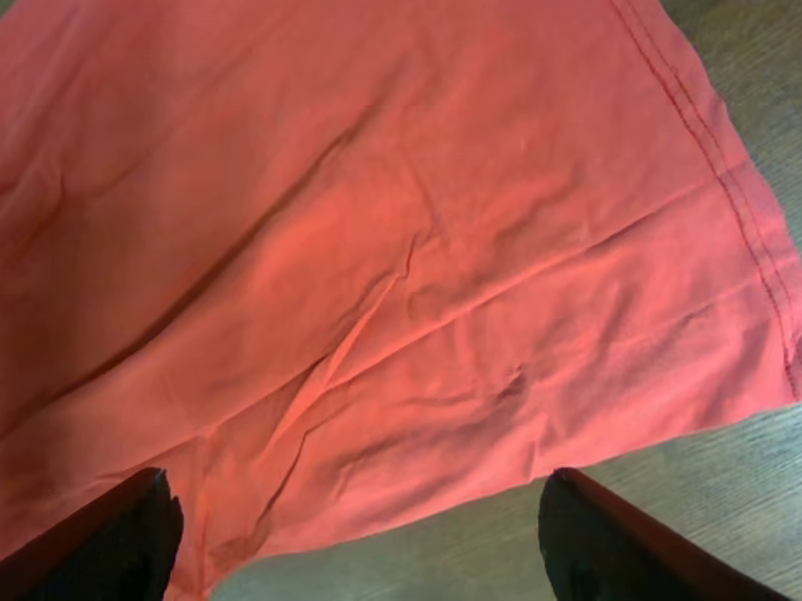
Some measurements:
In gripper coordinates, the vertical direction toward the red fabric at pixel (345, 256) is down.
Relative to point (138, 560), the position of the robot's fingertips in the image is higher.
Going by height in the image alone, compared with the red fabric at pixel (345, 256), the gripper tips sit lower.
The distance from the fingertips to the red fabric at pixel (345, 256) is 25 centimeters.
